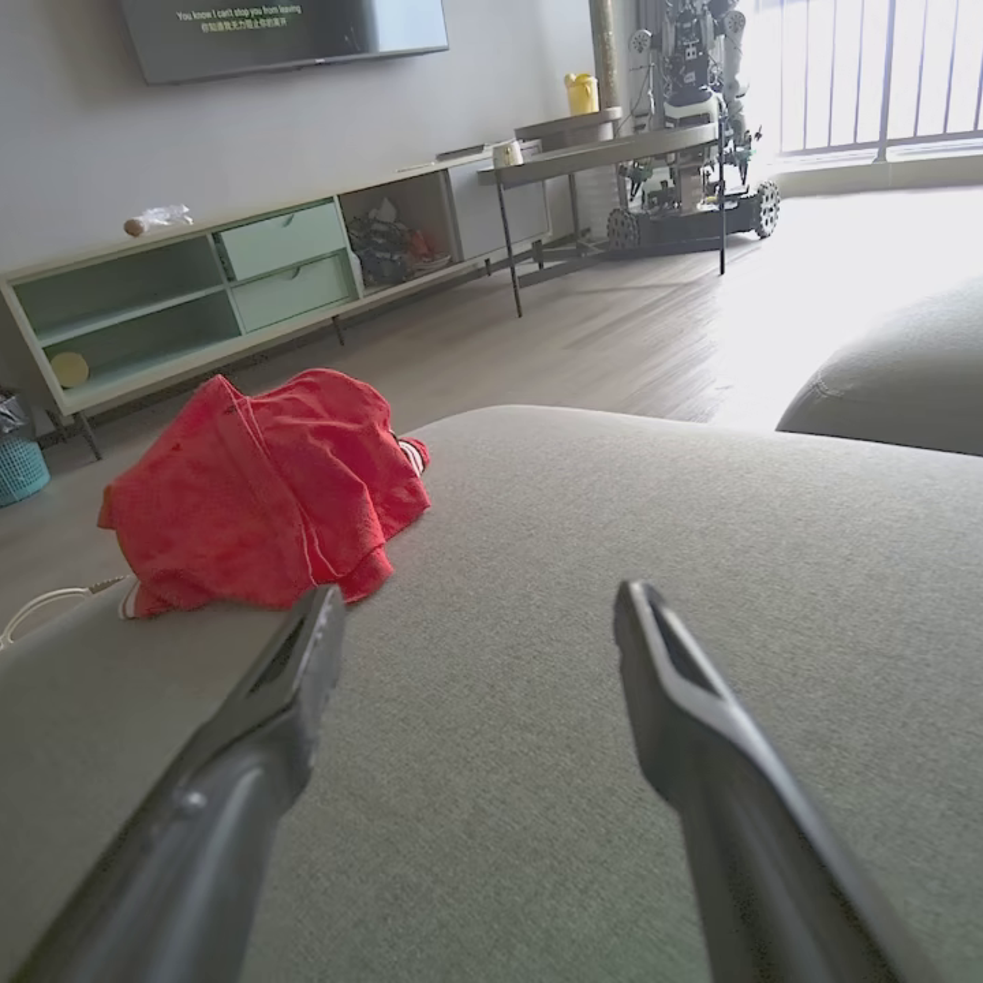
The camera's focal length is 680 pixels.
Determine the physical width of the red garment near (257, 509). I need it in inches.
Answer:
6.6 in.
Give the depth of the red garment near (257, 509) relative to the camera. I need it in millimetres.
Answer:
344 mm.
